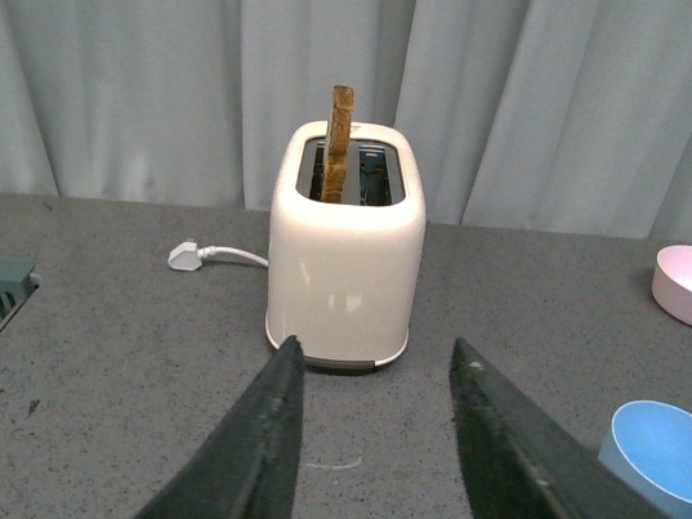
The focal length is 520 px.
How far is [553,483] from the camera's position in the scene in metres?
0.065

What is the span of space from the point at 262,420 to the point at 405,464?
0.357 metres

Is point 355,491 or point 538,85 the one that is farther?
point 538,85

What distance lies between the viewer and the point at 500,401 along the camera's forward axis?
0.261 ft

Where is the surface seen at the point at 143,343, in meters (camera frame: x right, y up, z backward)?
(-0.192, -0.079, -0.477)

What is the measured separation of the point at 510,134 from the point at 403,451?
413 millimetres

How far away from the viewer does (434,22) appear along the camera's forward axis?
568 millimetres

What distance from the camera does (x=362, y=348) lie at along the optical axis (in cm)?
44.5

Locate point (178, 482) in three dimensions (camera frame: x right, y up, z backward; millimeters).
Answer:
(-21, -28, -64)

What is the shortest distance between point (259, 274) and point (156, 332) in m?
0.138

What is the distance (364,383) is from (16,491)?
0.912 feet

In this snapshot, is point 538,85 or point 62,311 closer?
point 62,311

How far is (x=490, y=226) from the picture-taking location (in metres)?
0.721

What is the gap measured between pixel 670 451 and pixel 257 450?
40.1 centimetres

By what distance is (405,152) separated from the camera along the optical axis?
492mm

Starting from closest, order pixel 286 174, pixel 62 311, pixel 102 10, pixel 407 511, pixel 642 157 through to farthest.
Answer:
pixel 407 511, pixel 286 174, pixel 62 311, pixel 102 10, pixel 642 157

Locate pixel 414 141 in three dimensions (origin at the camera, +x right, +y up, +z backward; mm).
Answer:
(85, 149, -650)

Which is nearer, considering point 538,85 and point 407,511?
point 407,511

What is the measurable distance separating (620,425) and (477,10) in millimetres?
448

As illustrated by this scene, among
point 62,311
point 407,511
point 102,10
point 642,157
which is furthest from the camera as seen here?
point 642,157

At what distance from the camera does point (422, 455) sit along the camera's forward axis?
0.407 meters

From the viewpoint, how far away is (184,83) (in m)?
0.619

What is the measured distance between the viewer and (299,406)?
0.284 ft
